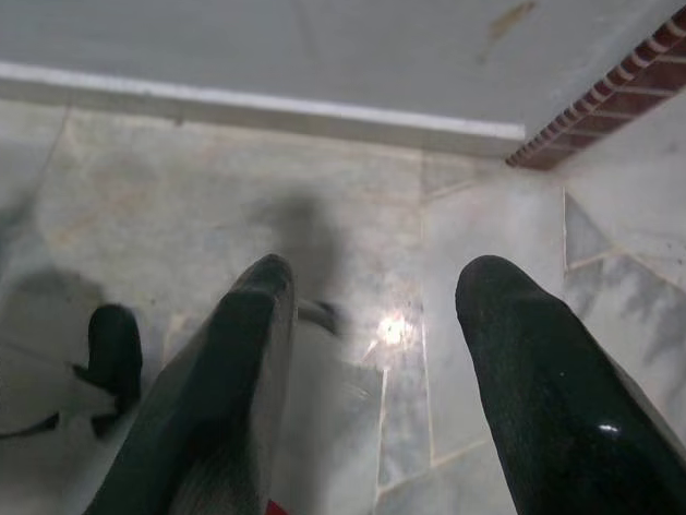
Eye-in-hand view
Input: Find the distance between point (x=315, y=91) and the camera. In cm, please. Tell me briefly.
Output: Close to 54.7 centimetres.
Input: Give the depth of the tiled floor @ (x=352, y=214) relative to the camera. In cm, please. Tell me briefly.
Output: It's about 66.5 centimetres away.
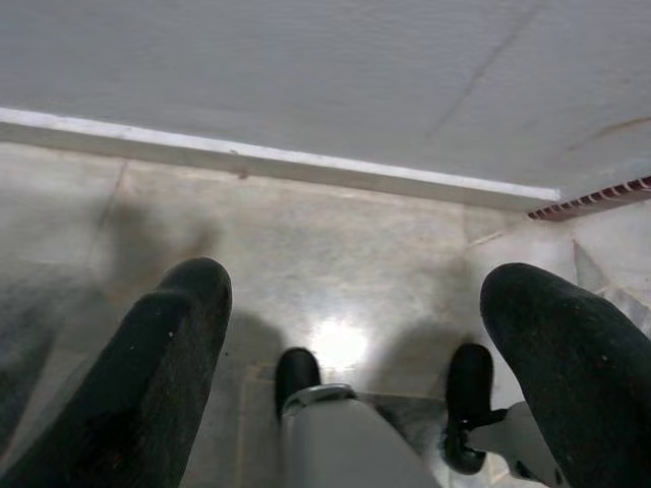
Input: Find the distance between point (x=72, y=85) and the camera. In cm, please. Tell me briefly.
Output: Close to 44.8 centimetres.
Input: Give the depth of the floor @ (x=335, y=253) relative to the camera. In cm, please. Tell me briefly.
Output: It's about 67.1 centimetres away.
